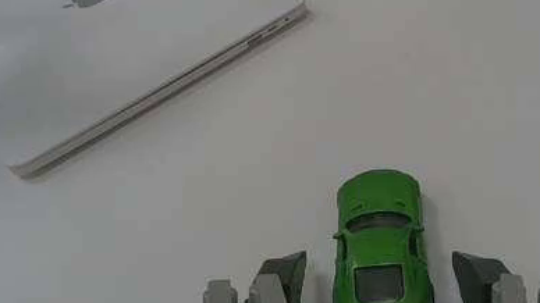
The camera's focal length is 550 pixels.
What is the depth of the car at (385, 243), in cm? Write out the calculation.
Actual size: about 3.3 cm
Endpoints: (337, 243), (423, 243)
Size in the image = 423 - 337 = 86 px
Depth = focal length * actual size / size in the image = 550 * 3.3 / 86 = 21.1 cm
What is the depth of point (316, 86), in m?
0.306
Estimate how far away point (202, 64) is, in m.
0.328
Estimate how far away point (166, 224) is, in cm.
25.2
